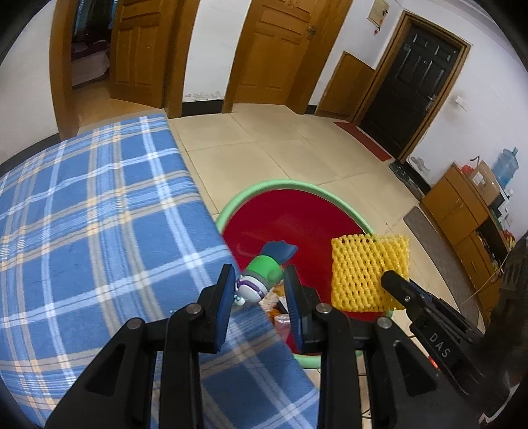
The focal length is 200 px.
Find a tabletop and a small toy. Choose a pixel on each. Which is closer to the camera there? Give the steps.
Tabletop: at (99, 231), depth ≈ 14.6 cm
Small toy: at (261, 276), depth ≈ 11.0 cm
Compare the depths: 11.0 < 14.6
Answer: small toy
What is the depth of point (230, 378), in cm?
11.1
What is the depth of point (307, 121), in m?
1.89
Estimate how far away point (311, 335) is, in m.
0.07
